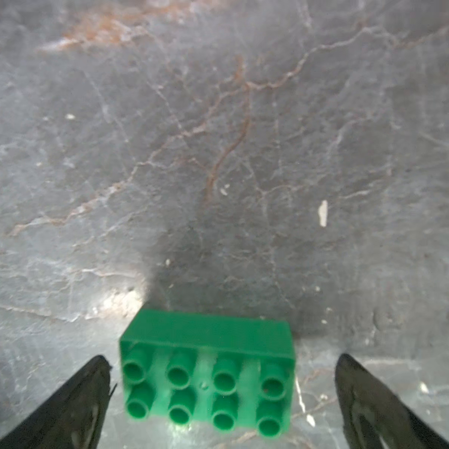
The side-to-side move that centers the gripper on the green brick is 5 millimetres to the left.
